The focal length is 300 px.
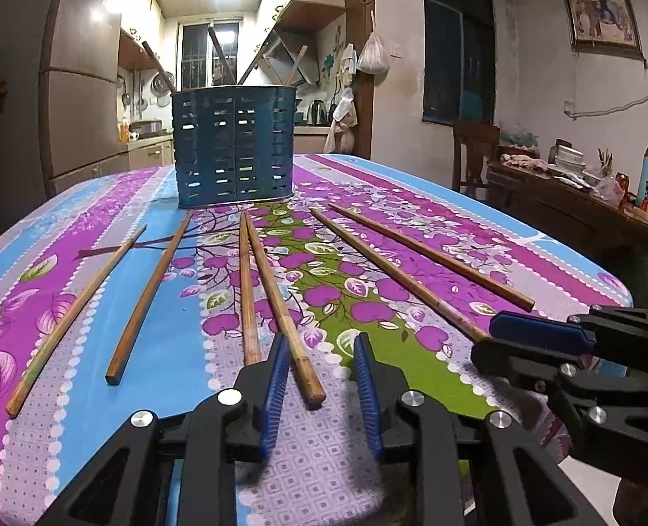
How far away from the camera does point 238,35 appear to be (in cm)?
271.5

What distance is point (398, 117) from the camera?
1.529 meters

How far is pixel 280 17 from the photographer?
1.546m

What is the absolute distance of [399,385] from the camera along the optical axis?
0.085 meters

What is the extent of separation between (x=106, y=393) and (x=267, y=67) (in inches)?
134.95

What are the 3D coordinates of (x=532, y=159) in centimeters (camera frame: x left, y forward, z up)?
(-99.8, 110.3, 49.8)

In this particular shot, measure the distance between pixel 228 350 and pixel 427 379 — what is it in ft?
0.300

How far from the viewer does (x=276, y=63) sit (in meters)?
2.319

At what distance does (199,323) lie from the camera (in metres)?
0.145

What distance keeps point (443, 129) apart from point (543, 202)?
3.514 ft

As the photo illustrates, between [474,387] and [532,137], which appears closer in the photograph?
[474,387]

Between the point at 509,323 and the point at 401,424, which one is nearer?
the point at 401,424

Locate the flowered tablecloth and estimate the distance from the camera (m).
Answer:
(80, 351), 0.112 m

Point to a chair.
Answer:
(475, 153)

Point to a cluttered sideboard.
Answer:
(586,197)

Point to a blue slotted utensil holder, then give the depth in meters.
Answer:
[234, 146], 0.303 meters

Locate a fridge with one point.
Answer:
(75,96)

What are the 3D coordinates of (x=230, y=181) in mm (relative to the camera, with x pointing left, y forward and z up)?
(107, 322, 94)

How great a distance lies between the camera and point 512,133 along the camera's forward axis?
1650 mm

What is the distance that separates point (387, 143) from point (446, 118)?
1.878ft

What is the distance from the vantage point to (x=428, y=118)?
5.300 ft

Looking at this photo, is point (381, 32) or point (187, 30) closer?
point (381, 32)
